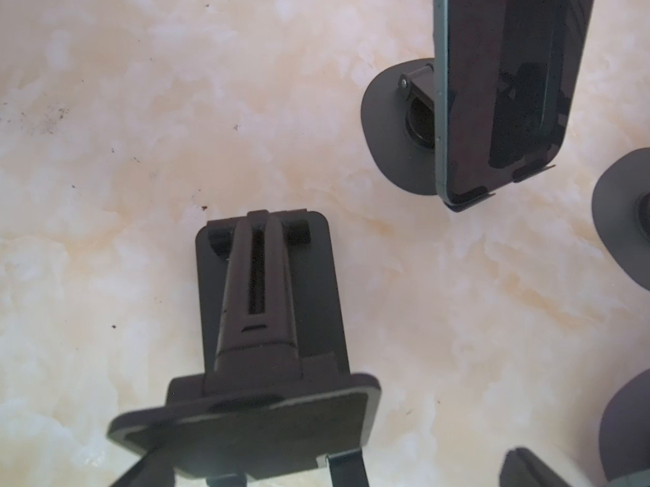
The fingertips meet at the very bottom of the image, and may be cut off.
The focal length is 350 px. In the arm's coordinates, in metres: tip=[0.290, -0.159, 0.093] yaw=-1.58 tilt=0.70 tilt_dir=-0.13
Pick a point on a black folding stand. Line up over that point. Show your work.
Black folding stand: at (273, 336)
Going straight down, the gripper lands at: (315, 416)
Offset right in the image ≈ -0.017 m
Offset up in the image ≈ 0.034 m
Image right, in the arm's axes = (cos(yaw), sin(yaw)) = (cos(-1.58), sin(-1.58)) = (-0.009, -1.000)
Image up, in the arm's axes = (-sin(yaw), cos(yaw)) = (1.000, -0.009)
Move = offset right × image right + offset up × image up = -0.017 × (-0.009, -1.000) + 0.034 × (1.000, -0.009) = (0.034, 0.017) m
Target = tip + move = (0.290, -0.159) + (0.034, 0.017) = (0.324, -0.142) m
Distance to move = √(0.034² + 0.017²) = 0.038 m
Lined up before moving (within 0.02 m)? 0.038 ≥ 0.02, so no
